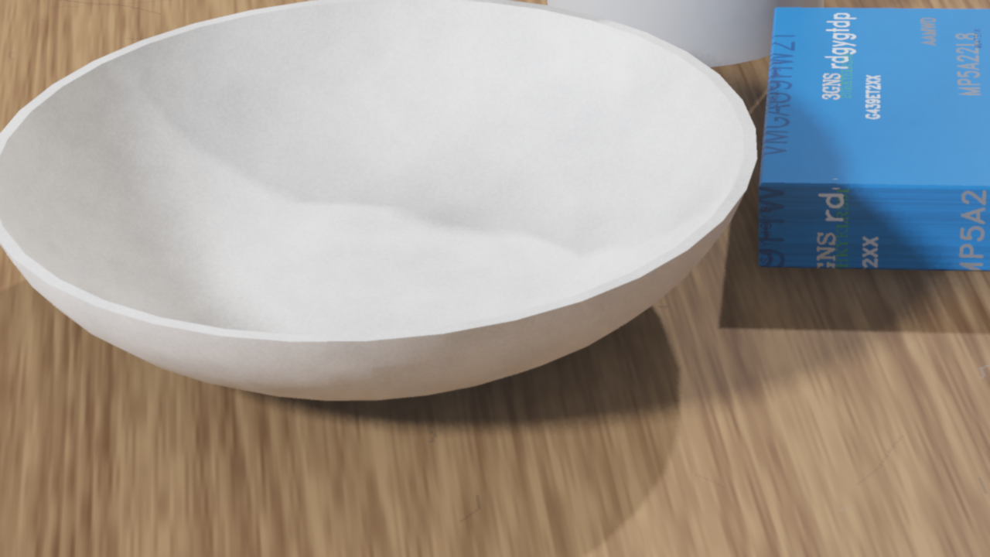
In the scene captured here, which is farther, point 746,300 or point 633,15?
point 633,15

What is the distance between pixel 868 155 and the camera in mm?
739

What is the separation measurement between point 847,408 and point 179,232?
18.0cm

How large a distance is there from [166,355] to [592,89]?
16.6cm

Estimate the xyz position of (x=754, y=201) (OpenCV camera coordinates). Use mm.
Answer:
(67, -20, 770)

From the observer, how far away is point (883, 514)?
2.101 feet

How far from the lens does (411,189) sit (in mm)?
774

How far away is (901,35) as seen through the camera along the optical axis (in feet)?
2.63

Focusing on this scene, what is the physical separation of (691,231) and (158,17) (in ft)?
0.79

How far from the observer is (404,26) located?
79.2cm

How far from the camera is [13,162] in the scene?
724 millimetres

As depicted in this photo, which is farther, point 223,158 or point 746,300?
point 223,158

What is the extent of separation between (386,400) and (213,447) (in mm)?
43

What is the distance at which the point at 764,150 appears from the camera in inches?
29.28

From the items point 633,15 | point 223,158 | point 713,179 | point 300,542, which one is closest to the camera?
point 300,542

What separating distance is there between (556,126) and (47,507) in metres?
0.19

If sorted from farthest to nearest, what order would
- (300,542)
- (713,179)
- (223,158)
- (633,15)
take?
(633,15) → (223,158) → (713,179) → (300,542)

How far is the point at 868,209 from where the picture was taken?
72.7 centimetres

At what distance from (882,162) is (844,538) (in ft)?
0.44

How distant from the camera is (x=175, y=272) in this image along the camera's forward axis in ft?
2.43

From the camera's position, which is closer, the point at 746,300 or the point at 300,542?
the point at 300,542

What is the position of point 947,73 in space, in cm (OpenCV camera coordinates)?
(11.7, -5.3, 77.8)

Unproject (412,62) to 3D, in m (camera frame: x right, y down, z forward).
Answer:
(-0.022, -0.057, 0.791)
